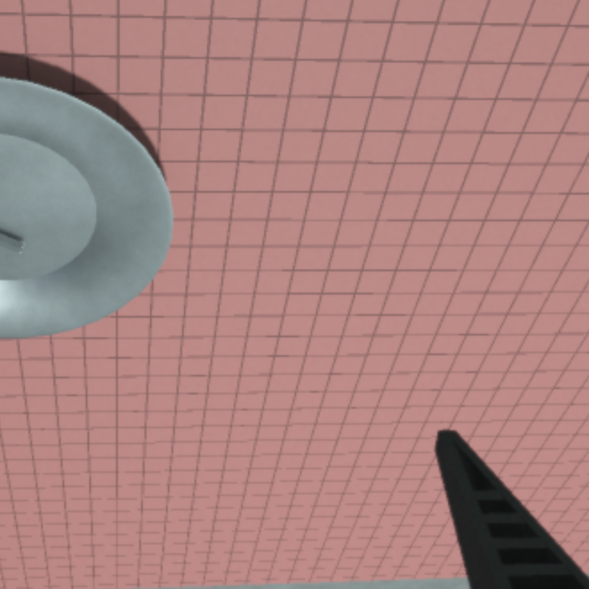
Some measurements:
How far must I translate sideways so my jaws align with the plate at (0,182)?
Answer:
left: 10cm
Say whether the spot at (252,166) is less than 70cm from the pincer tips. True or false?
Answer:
true
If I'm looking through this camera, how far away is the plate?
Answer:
47cm
